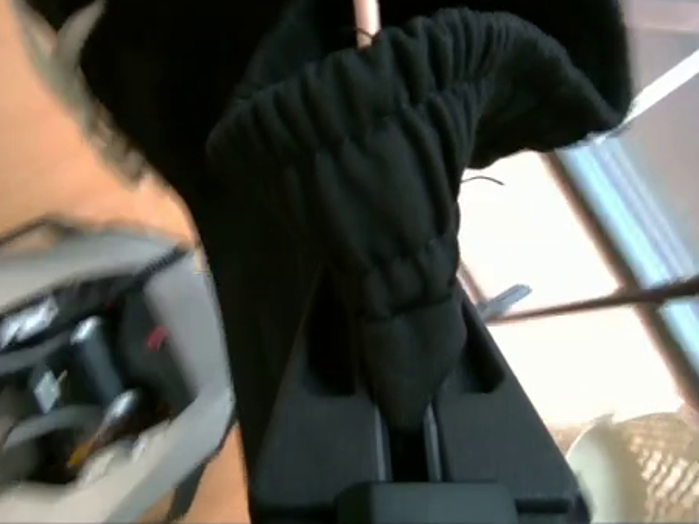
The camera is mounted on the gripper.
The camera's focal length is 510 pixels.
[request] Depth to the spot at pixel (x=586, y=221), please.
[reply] 1226 millimeters
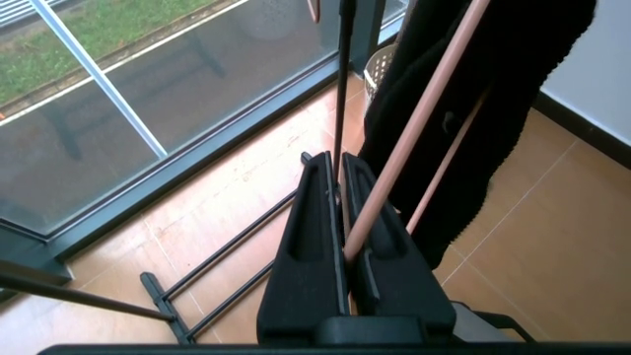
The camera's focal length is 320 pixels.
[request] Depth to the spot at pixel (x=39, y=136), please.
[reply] 952 millimeters
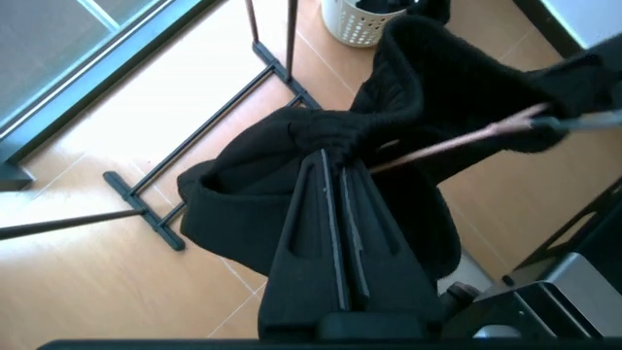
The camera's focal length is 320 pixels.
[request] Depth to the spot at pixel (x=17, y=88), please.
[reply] 1083 millimeters
